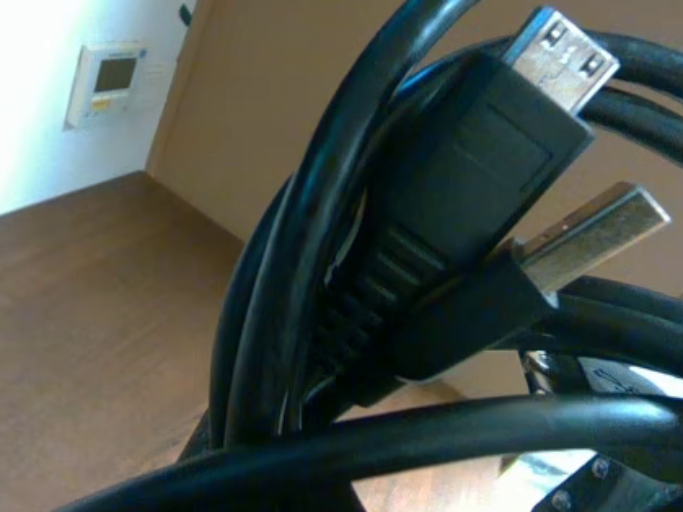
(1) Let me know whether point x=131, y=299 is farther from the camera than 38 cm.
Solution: yep
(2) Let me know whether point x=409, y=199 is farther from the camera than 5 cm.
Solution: yep
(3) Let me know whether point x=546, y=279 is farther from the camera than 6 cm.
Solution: yep
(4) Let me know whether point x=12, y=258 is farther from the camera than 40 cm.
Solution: yep
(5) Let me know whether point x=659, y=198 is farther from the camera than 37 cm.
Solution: yep
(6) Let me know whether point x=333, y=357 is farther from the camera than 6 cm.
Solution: yep
